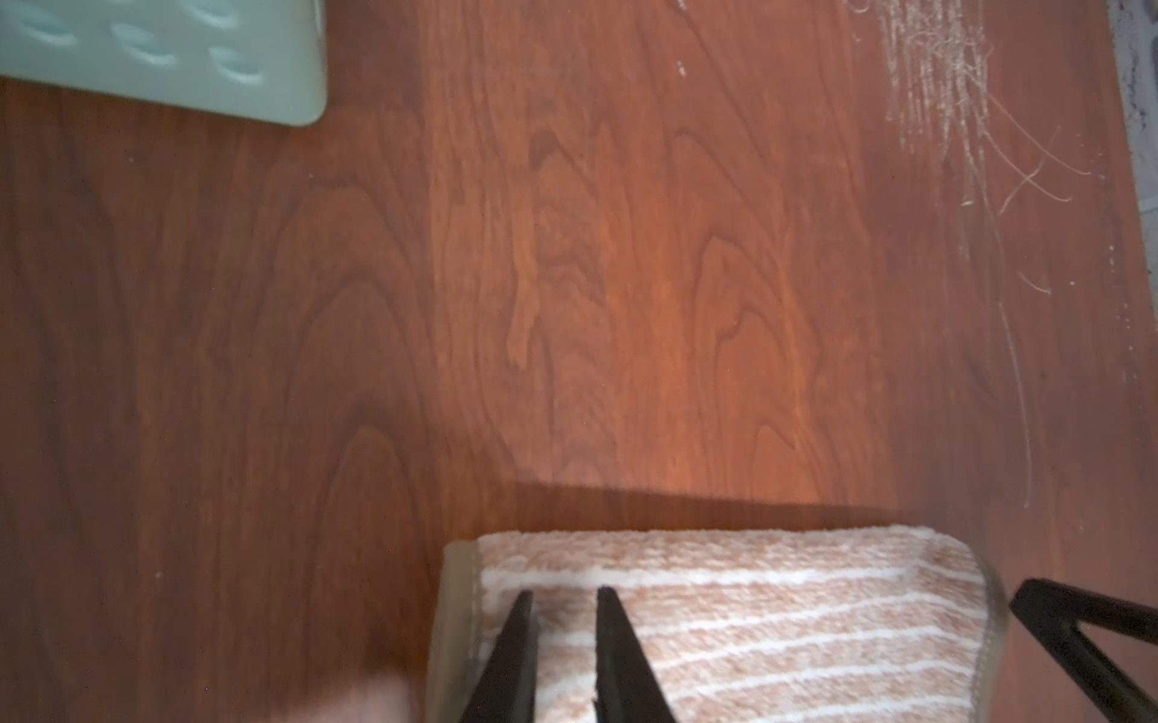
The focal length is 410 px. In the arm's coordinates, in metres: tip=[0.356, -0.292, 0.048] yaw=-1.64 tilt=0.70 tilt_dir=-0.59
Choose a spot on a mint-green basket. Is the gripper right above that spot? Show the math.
Mint-green basket: at (157, 56)
Where the gripper would land: (542, 566)
Offset right in the image ≈ -0.088 m
Offset up in the image ≈ 0.106 m
Image right, in the arm's axes = (cos(yaw), sin(yaw)) = (cos(-1.64), sin(-1.64)) = (-0.069, -0.998)
Image up, in the arm's axes = (-sin(yaw), cos(yaw)) = (0.998, -0.069)
Move = offset right × image right + offset up × image up = -0.088 × (-0.069, -0.998) + 0.106 × (0.998, -0.069) = (0.112, 0.081) m
Target = tip + move = (0.356, -0.292) + (0.112, 0.081) = (0.468, -0.211) m
Distance to move = √(0.112² + 0.081²) = 0.138 m
Lined up (within 0.02 m)? 0.138 ≥ 0.02, so no
